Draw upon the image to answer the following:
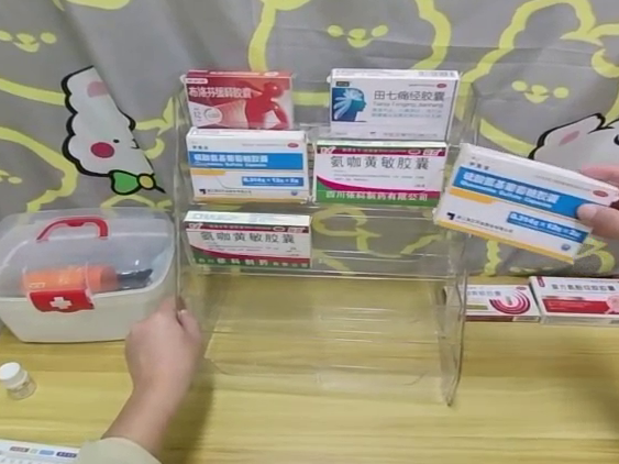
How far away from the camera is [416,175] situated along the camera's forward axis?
540 mm

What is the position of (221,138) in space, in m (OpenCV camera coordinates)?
(-0.092, -0.107, 0.530)

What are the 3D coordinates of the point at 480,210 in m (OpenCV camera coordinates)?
(0.149, -0.021, 0.447)

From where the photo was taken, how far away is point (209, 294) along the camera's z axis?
2.412ft

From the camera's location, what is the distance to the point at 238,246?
556 millimetres

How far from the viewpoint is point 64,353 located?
2.189ft

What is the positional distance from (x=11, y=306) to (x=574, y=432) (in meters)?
0.674

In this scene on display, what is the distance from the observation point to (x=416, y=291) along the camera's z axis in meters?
0.739

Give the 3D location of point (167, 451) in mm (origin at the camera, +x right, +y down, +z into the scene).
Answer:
(-153, 262, 551)

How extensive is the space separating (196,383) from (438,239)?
38.1 centimetres

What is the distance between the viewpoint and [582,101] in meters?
0.540

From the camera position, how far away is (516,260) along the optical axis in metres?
0.741

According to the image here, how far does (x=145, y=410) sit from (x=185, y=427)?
149mm

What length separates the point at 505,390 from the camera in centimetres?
60.4

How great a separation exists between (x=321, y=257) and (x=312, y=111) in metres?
0.242

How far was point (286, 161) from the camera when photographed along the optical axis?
1.760 feet
